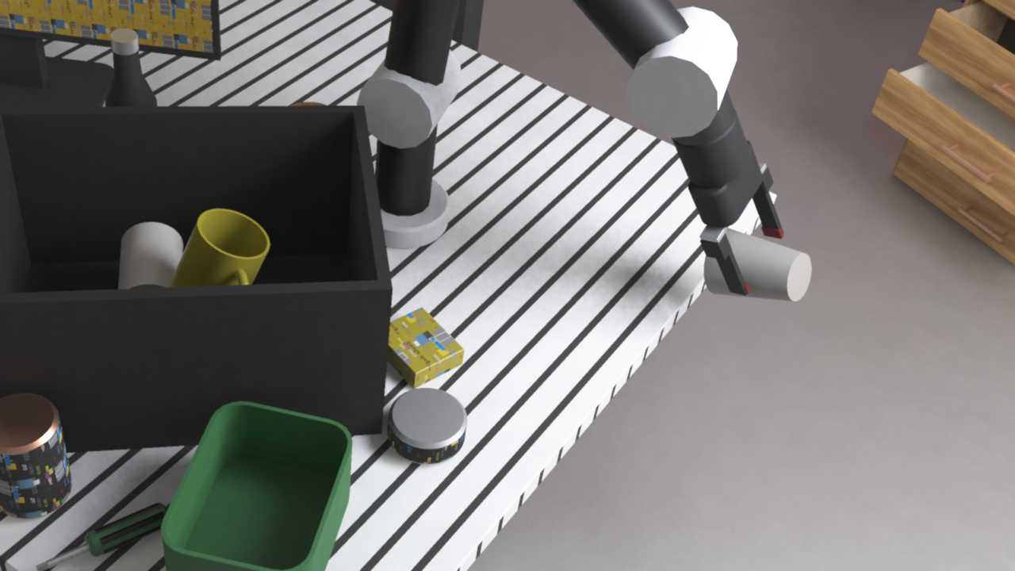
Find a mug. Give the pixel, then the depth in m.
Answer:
[219, 263], 1.253 m

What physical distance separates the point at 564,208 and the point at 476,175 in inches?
5.15

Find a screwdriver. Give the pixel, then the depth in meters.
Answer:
(115, 534), 1.184 meters

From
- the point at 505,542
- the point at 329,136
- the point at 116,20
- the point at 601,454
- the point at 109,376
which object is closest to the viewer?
the point at 109,376

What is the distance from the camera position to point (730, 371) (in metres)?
2.33

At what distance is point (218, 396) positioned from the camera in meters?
1.25

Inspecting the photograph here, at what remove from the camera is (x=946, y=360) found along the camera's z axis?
7.951 feet

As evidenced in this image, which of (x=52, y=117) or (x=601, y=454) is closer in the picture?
(x=52, y=117)

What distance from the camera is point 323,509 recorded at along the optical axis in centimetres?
125.9

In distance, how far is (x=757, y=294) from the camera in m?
1.45

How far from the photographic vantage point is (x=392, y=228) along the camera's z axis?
1.54 metres

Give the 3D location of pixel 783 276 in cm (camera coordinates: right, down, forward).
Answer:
(31.7, -1.0, 142.0)

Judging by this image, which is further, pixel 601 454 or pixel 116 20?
pixel 601 454

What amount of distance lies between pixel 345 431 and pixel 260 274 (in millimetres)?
338

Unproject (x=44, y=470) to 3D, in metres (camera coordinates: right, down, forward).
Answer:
(-0.440, 0.176, 1.174)

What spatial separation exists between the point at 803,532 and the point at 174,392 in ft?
4.01

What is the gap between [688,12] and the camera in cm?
126.4

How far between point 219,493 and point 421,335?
29.7 centimetres

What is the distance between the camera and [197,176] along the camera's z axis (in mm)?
1414
